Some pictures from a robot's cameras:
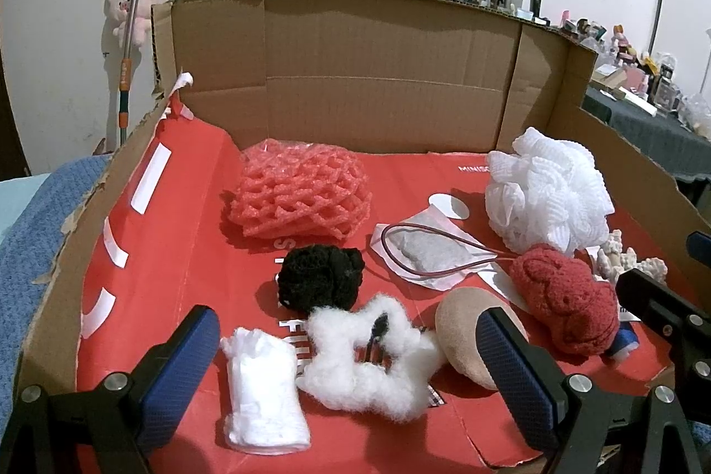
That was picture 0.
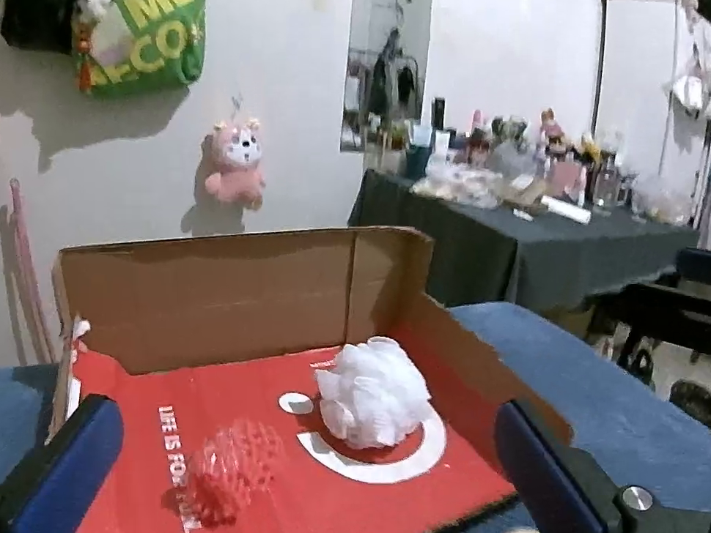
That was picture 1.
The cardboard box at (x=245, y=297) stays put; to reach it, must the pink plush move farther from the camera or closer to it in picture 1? Closer
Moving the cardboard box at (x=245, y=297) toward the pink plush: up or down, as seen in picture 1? Up
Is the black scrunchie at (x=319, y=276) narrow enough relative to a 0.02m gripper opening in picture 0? Nope
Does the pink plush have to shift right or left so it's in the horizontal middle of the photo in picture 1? Right
